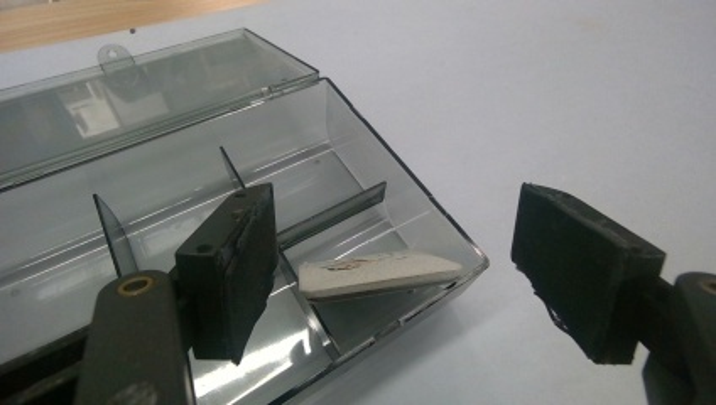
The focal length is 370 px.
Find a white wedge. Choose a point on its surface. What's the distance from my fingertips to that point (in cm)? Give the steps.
Where the fingertips would meet: pixel (390, 209), depth ≈ 11.2 cm
White wedge: pixel (380, 274), depth ≈ 13.0 cm
Ahead = object depth - fingertip depth = 13.0 - 11.2 = 1.8 cm
Right of the fingertips ≈ -0.2 cm
Down from the fingertips ≈ 2.3 cm
Total distance = sqrt(ahead^2 + right^2 + down^2) = sqrt(1.8^2 + (-0.2)^2 + 2.3^2) = 2.9 cm
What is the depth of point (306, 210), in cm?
19.6
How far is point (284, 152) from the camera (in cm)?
21.3
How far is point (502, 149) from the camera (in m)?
0.234
